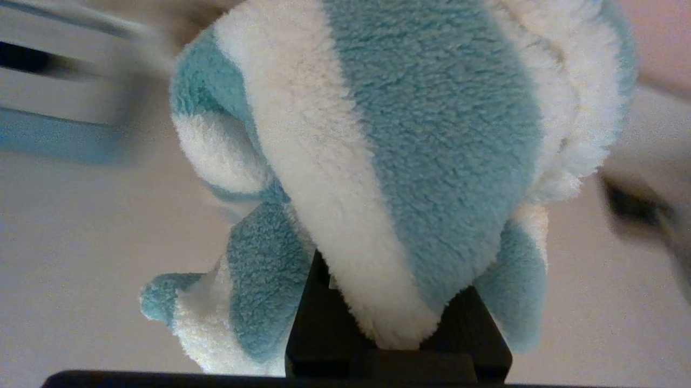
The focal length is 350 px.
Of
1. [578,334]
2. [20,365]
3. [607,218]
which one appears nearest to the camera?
[20,365]

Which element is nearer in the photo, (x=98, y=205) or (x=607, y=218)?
(x=98, y=205)

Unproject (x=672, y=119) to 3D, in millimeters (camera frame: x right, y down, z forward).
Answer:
(555, -133, 595)

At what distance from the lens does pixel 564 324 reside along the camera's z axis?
19.17 inches

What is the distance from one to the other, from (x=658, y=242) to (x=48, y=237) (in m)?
0.874

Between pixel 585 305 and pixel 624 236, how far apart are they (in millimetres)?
173

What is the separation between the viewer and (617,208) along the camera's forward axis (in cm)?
60.5

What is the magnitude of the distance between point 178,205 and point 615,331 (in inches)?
24.42

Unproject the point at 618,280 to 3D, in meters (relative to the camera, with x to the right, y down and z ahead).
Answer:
(0.431, 0.131, 0.552)

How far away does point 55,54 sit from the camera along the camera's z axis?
1.016 feet

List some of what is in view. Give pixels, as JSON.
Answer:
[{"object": "cloth", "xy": [410, 161]}]

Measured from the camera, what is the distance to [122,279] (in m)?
0.335

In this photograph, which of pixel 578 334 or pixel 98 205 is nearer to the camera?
pixel 98 205

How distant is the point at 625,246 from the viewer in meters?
0.585

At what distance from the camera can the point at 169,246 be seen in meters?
0.359

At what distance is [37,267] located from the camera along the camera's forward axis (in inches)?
12.51

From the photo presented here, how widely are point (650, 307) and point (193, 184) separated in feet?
2.285

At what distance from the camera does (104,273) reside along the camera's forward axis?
0.333 meters
